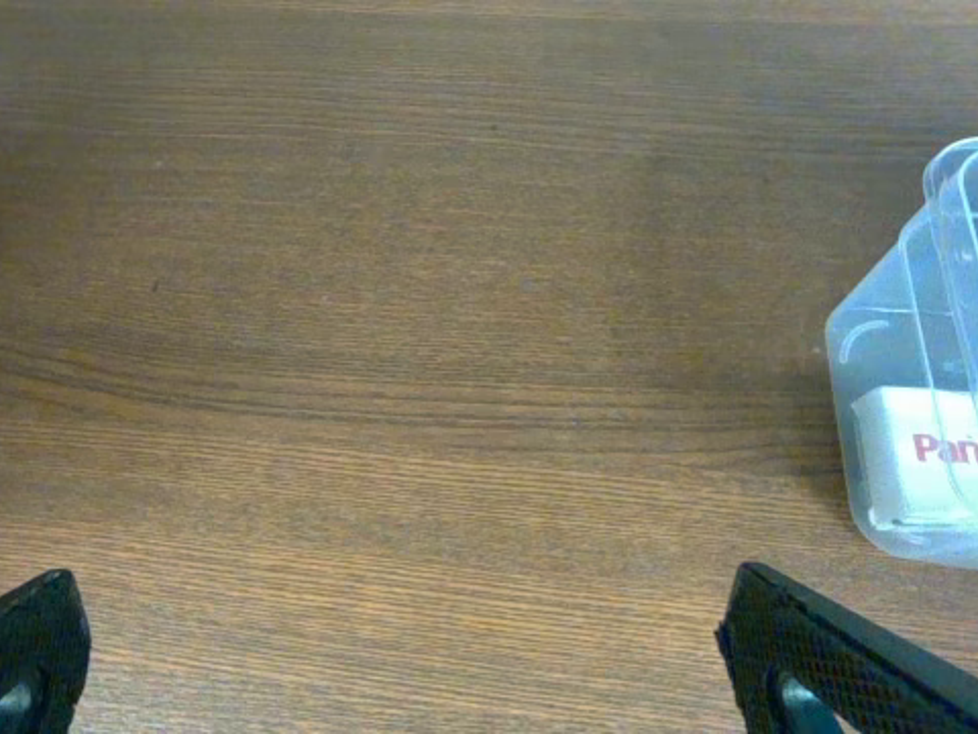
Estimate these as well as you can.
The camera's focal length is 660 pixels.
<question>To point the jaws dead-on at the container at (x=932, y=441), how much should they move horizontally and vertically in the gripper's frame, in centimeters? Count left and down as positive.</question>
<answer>(-20.0, 6.3)</answer>
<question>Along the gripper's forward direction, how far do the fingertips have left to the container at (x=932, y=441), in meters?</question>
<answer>0.143</answer>
